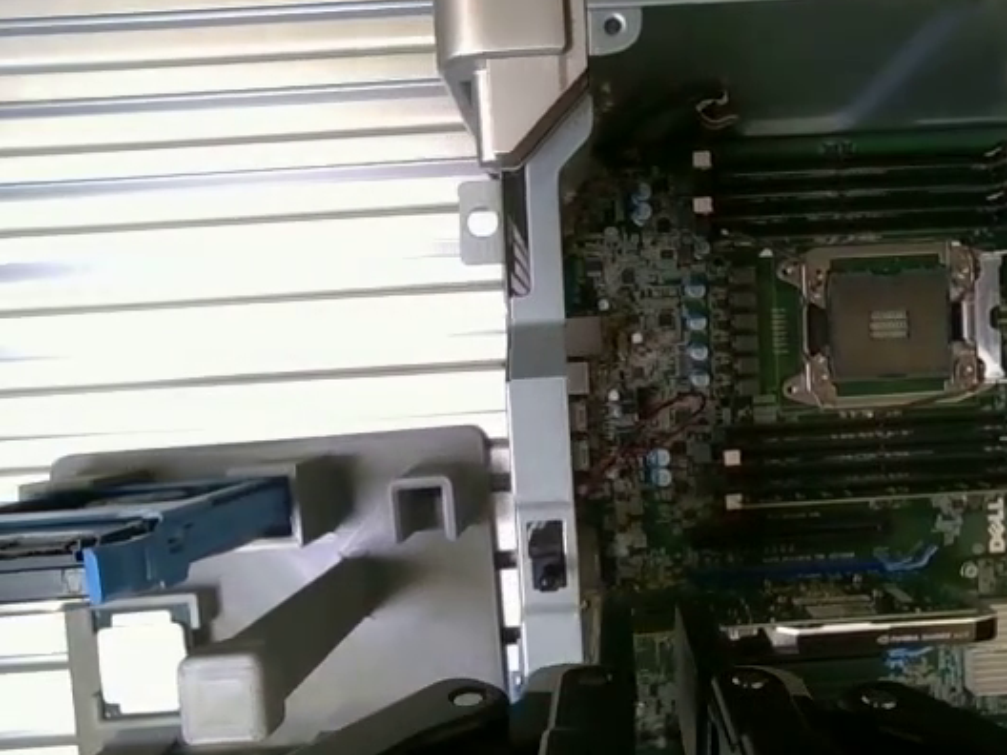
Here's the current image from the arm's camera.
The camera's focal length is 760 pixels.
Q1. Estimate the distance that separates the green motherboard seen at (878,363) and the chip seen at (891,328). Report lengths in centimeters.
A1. Around 1.7 centimetres

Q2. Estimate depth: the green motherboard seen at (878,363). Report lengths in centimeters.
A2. Around 35.6 centimetres

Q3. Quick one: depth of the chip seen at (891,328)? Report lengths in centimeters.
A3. Around 35.5 centimetres

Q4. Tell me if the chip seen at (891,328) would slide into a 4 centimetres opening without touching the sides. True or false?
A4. False

